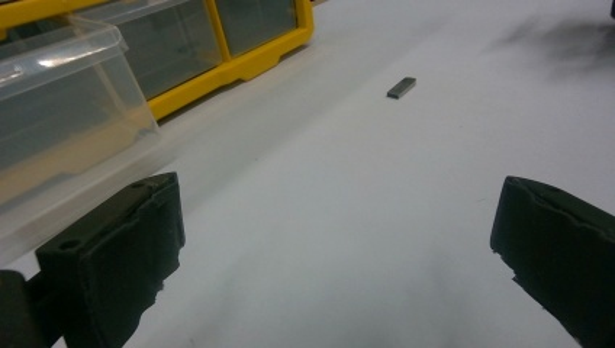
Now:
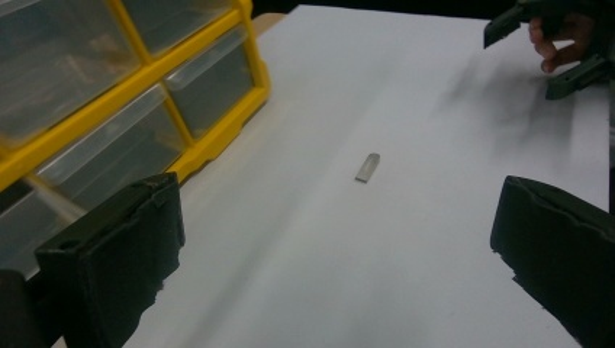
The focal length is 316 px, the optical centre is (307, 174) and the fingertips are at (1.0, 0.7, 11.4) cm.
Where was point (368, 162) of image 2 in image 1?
[402, 84]
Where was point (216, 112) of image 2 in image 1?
[257, 37]
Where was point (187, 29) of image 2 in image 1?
out of view
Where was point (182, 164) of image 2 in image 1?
[215, 72]
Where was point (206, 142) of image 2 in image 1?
[243, 59]
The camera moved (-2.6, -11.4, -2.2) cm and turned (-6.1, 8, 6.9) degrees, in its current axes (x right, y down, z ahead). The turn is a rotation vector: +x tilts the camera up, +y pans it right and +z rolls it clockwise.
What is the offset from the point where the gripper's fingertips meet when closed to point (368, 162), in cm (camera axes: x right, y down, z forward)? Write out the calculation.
Same point in image 1: (402, 84)
Lens distortion: small
Corrected for the turn = (402, 84) rotated by (6.1, -8, -6.9) degrees = (345, 41)
Disparity in y = 41 − 162 = -121 px
Pixels from centre = 41 − 174 = -133 px
Depth = (focal length × move down − pixels from centre × move ahead) ÷ disparity = (316 × (-11.4) − (-133) × (-2.2)) ÷ (-121) = (-3602.4 − 292.6) ÷ (-121) = -3895 ÷ (-121) = 32.2 cm
Right of the camera = (x − centre x) × depth ÷ focal length = (368 − 307) × 32.2 ÷ 316 = 6.2 cm
Down from the camera = (y − centre y) × depth ÷ focal length = (162 − 174) × 32.2 ÷ 316 = -1.2 cm
Offset = (right, down, depth) − fingertips = (6.2, -1.2, 32.2) − (1.0, 0.7, 11.4) = (5.2, -1.9, 20.8) cm
Between the fingers? no
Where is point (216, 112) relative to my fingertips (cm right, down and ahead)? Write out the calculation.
Same point in image 1: (257, 37)
Lens distortion: small
Corrected for the turn = (257, 37) rotated by (6.1, -8, -6.9) degrees = (186, -1)
Disparity in y = -1 − 112 = -113 px
Pixels from centre = -1 − 174 = -175 px
Depth = (focal length × move down − pixels from centre × move ahead) ÷ disparity = (316 × (-11.4) − (-175) × (-2.2)) ÷ (-113) = (-3602.4 − 385) ÷ (-113) = -3987.4 ÷ (-113) = 35.3 cm
Right of the camera = (x − centre x) × depth ÷ focal length = (216 − 307) × 35.3 ÷ 316 = -10.2 cm
Down from the camera = (y − centre y) × depth ÷ focal length = (112 − 174) × 35.3 ÷ 316 = -6.9 cm
Offset = (right, down, depth) − fingertips = (-10.2, -6.9, 35.3) − (1.0, 0.7, 11.4) = (-11.2, -7.6, 23.9) cm
Between the fingers? no
